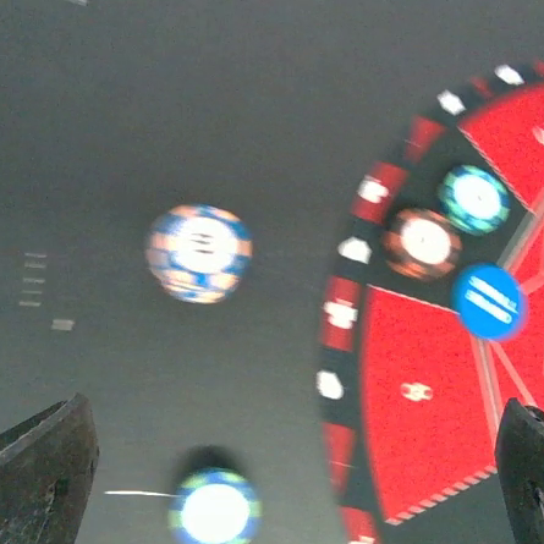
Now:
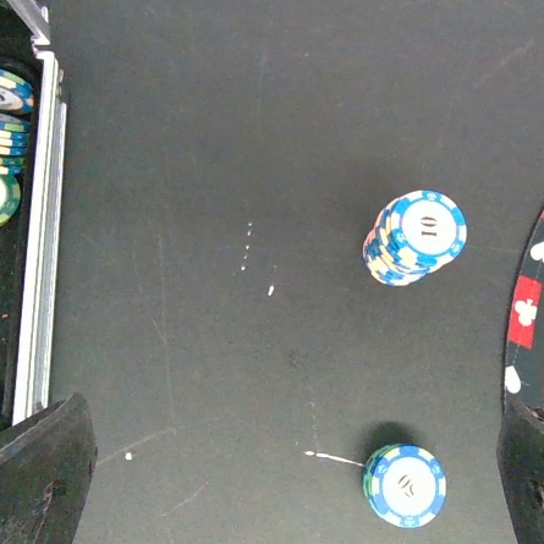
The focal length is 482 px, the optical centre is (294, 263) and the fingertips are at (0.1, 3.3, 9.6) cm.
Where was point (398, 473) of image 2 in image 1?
[201, 503]
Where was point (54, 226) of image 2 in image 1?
out of view
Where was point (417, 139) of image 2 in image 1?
[217, 143]
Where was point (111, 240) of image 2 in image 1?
out of view
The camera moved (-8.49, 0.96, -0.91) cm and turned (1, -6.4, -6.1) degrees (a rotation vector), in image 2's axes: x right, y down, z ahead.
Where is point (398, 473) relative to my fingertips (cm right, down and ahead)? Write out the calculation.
In image 1: (201, 503)
Lens distortion: small
With the camera's turn undone = (201, 503) rotated by (-1, 6.4, 6.1) degrees = (230, 501)
Disparity in x = 230 - 398 = -168 px
Pixels from centre = 230 - 294 = -64 px
Depth = (focal length * move right - pixels from centre * move ahead) / disparity = (482 * (-8.49) - (-64) * (-0.91)) / (-168) = (-4092.18 - 58.24) / (-168) = -4150.42 / (-168) = 24.7 cm
Right of the camera ~ 5.4 cm
Down from the camera ~ 10.9 cm
From the fingertips = (right, down, depth) - fingertips = (5.4, 10.9, 24.7) - (0.1, 3.3, 9.6) = (5.3, 7.6, 15.1) cm
Between the fingers? no
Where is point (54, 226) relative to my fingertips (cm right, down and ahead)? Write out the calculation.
In image 1: out of view, so can't triangulate
Estimated depth ~ 26.1 cm
Right of the camera = (x - centre x) * depth / focal length = (54 - 294) * 26.1 / 482 = -13.0 cm
Down from the camera = (y - centre y) * depth / focal length = (226 - 263) * 26.1 / 482 = -2.0 cm
From the fingertips = (right, down, depth) - fingertips = (-13.0, -2.0, 26.1) - (0.1, 3.3, 9.6) = (-13.1, -5.3, 16.5) cm
Between the fingers? no
